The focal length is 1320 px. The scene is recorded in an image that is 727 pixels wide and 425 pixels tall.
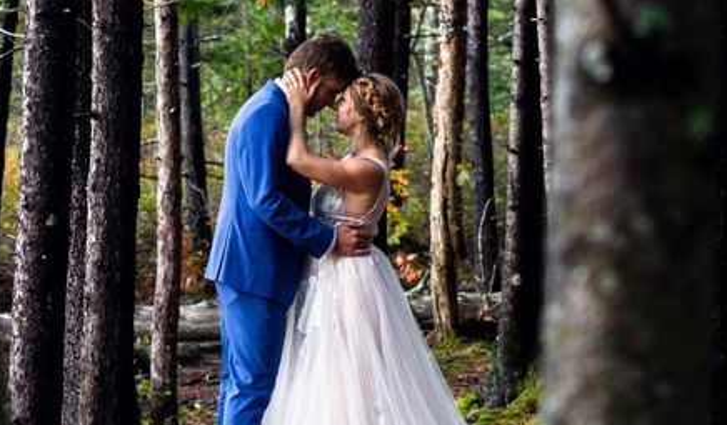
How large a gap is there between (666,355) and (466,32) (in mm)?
11674

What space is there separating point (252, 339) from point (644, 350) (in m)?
5.95

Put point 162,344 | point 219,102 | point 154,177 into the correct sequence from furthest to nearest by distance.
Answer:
point 219,102 > point 154,177 > point 162,344

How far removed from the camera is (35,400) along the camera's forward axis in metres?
5.39

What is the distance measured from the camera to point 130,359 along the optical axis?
753 centimetres

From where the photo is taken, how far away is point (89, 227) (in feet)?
23.1

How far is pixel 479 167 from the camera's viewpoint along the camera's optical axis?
567 inches

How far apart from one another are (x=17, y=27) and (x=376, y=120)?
7.01 meters

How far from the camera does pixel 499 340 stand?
10447 mm

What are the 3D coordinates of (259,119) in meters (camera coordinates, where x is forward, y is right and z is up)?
(7.46, -0.59, 0.53)

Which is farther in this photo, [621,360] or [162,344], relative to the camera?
[162,344]

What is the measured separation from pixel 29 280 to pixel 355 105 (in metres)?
2.79

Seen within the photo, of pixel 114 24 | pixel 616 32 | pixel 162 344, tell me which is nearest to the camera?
pixel 616 32

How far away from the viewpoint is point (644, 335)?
1.80m

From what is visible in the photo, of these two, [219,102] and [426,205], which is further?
[219,102]

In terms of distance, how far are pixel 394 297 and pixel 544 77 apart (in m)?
2.53

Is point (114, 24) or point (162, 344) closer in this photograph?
point (114, 24)

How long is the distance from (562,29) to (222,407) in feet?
20.0

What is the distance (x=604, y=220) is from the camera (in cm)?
179

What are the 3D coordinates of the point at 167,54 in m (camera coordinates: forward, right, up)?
(9.72, -1.45, 1.17)

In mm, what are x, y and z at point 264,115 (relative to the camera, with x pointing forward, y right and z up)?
(7449, -560, 546)

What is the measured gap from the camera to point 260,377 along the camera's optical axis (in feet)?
25.0

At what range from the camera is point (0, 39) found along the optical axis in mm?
13166
